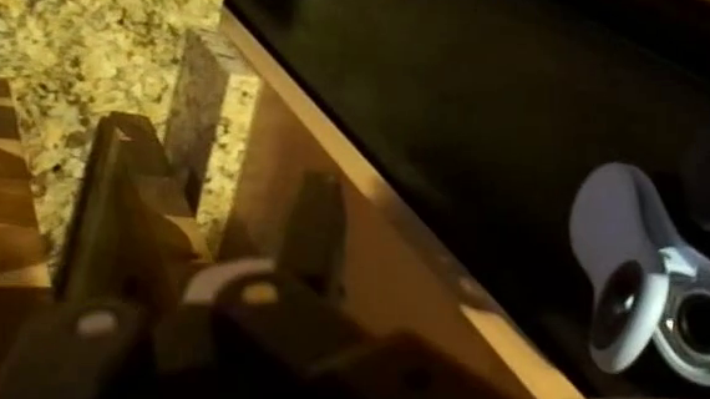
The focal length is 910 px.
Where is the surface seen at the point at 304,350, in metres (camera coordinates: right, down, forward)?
(-0.006, 0.017, 0.106)

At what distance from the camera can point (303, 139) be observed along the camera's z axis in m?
0.472

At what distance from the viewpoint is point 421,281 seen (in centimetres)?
35.6

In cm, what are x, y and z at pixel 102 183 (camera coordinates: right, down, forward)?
(-15.5, -1.0, 57.8)

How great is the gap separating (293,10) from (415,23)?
0.565 feet

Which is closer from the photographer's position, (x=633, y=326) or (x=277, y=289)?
(x=277, y=289)

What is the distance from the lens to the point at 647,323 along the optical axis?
0.736 feet

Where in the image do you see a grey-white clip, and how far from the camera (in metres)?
(617, 226), 0.258 metres

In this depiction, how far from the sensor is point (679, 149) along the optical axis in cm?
28.0

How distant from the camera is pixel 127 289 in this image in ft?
1.569

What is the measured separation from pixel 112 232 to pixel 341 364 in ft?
1.485

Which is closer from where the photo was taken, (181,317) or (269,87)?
(181,317)

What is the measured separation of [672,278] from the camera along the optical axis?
25.2 centimetres

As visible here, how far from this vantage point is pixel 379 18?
19.10 inches

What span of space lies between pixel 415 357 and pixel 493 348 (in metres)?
0.219

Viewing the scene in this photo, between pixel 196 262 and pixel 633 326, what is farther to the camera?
pixel 196 262

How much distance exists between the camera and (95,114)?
2.006 ft

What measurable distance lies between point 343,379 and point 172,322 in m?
0.036
